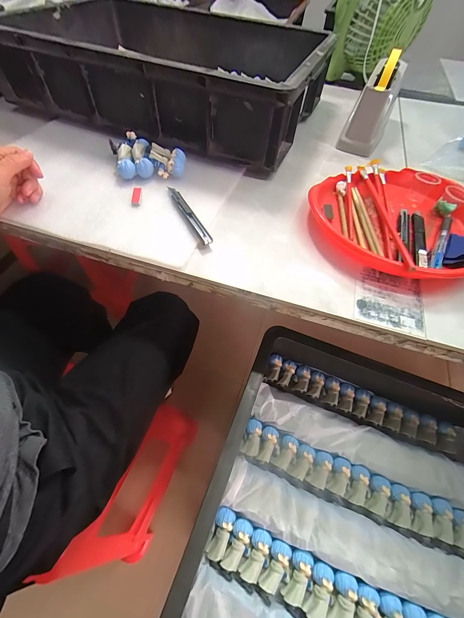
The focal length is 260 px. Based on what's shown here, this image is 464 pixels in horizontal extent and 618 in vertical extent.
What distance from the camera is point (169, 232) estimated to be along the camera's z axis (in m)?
0.35

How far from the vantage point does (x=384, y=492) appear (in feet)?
1.26

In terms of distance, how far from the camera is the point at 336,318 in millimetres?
301

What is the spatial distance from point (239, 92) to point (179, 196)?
0.16 m

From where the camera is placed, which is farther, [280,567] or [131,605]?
[131,605]

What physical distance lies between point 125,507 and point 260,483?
2.146 ft

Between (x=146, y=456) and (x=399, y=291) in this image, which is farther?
(x=146, y=456)

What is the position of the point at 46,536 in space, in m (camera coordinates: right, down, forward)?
(-0.223, 0.273, 0.307)

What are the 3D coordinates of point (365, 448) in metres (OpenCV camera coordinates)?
(0.212, 0.222, 0.407)

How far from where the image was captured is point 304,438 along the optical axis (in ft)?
1.35

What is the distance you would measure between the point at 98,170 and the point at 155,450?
2.806 feet

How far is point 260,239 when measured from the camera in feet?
1.19

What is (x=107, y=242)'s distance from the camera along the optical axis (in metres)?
0.33

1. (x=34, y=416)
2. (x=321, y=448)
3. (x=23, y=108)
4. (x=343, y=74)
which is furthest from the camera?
(x=343, y=74)

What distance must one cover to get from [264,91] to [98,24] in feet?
2.33

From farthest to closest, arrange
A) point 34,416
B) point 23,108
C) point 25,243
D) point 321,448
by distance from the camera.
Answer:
point 25,243, point 23,108, point 321,448, point 34,416

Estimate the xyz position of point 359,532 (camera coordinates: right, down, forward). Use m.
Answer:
(0.172, 0.302, 0.347)

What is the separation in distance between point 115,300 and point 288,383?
0.84 metres

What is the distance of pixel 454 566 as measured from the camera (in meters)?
0.33

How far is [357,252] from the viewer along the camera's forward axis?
0.31 meters

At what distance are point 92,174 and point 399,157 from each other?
0.58m

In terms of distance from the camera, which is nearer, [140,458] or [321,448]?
[321,448]

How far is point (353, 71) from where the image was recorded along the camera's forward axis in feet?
2.27
